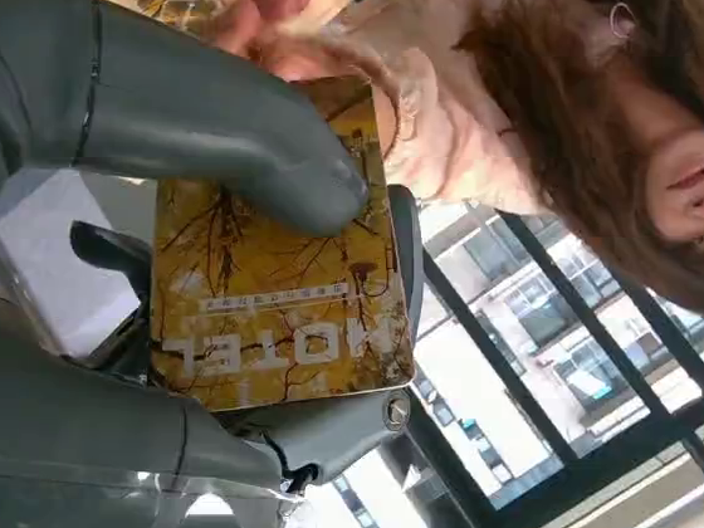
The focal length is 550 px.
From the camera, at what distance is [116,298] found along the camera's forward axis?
282.8cm

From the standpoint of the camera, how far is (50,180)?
1825 mm

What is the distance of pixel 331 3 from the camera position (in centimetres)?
60.1

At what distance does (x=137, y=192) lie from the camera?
1124 mm
